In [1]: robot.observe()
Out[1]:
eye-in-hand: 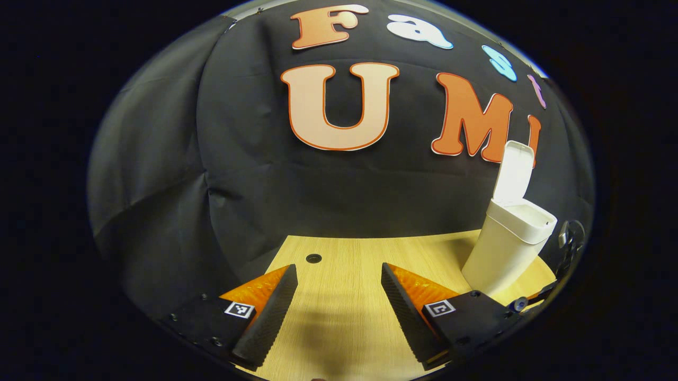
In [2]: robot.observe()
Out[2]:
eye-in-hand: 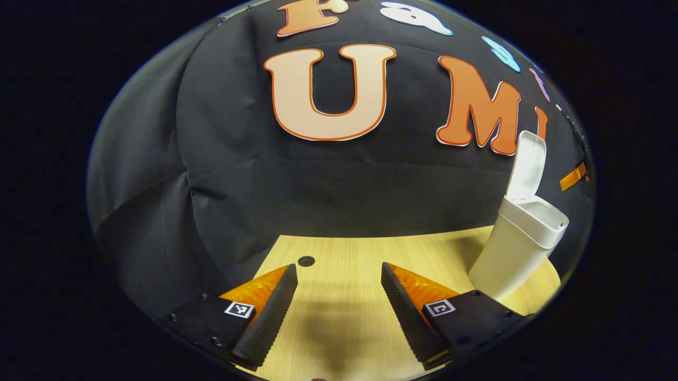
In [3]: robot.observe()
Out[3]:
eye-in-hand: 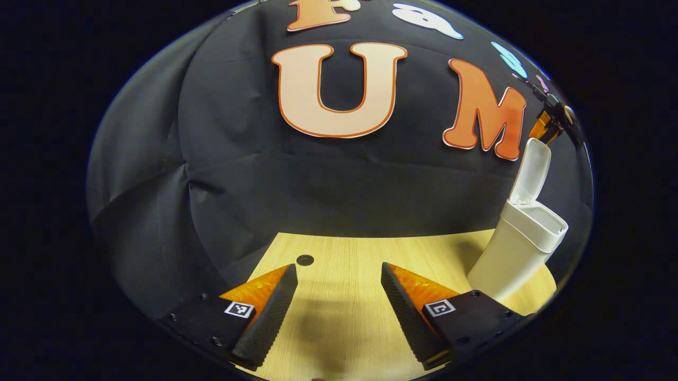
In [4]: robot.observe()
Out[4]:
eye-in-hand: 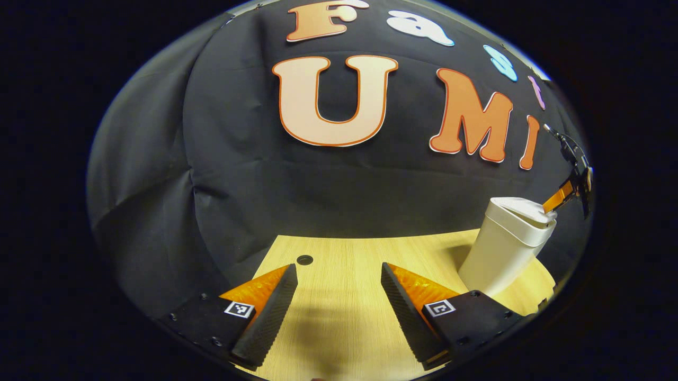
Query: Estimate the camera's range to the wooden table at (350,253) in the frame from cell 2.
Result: 21.6 in
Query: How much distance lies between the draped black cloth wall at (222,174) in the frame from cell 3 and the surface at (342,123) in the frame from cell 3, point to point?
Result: 14.7 in
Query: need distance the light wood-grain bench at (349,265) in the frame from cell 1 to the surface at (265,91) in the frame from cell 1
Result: 28.7 in
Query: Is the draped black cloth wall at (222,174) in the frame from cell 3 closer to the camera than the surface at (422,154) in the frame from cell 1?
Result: yes
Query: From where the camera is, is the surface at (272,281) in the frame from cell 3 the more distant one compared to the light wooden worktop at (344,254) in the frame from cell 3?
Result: no
